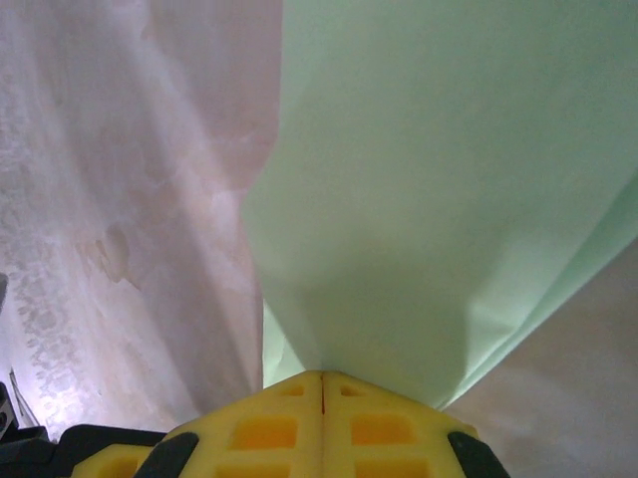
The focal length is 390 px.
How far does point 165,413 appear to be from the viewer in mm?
177

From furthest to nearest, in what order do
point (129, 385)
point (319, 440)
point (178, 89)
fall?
1. point (129, 385)
2. point (178, 89)
3. point (319, 440)

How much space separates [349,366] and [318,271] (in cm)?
2.3

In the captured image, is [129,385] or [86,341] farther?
[86,341]

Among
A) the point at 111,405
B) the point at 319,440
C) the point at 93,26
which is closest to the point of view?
the point at 319,440

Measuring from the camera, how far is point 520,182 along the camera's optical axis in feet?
0.190

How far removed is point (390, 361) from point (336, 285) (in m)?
0.019

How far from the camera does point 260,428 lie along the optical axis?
0.071m

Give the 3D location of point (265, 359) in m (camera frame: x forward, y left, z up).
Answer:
(0.109, 0.015, -0.033)

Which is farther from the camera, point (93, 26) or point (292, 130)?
point (93, 26)

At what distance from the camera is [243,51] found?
0.290ft

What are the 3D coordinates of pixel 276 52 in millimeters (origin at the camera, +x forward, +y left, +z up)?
(82, 9, 40)

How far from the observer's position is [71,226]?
212 millimetres

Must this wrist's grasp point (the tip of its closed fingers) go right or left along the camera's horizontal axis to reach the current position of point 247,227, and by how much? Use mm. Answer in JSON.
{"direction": "left", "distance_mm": 19}

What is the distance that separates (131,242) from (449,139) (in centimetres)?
13.8

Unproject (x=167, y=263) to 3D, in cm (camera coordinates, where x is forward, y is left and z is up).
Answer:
(14.0, 5.4, -0.7)

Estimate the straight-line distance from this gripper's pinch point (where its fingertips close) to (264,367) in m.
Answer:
0.023

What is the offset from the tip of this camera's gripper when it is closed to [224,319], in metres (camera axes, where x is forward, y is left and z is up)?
(0.028, 0.030, 0.012)

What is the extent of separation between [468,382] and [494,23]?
0.058 meters

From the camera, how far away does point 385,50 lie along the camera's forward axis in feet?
0.219

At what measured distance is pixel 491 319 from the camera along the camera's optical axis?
0.064 meters

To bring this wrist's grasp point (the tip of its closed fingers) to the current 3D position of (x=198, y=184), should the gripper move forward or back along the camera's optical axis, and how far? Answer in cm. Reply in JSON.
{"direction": "forward", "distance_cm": 2.1}

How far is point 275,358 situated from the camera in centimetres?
10.6

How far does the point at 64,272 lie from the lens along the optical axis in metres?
0.245

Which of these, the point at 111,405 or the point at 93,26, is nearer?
the point at 93,26

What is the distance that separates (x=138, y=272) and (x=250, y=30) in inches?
4.45

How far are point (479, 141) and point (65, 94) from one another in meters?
0.185
